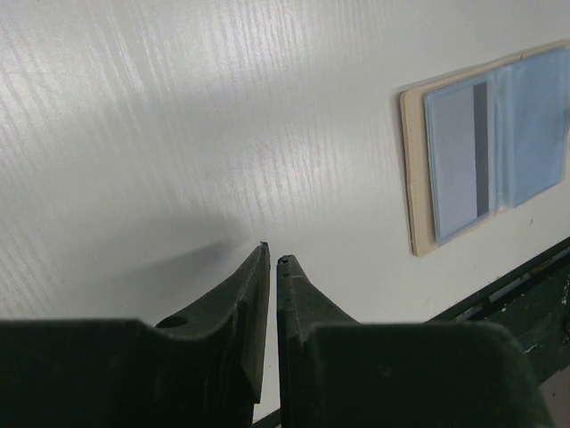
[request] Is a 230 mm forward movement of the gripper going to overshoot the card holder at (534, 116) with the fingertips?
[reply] yep
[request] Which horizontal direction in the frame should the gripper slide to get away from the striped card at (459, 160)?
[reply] left
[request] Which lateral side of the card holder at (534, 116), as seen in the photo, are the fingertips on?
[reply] left
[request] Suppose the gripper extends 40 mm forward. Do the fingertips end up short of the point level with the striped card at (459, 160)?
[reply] yep
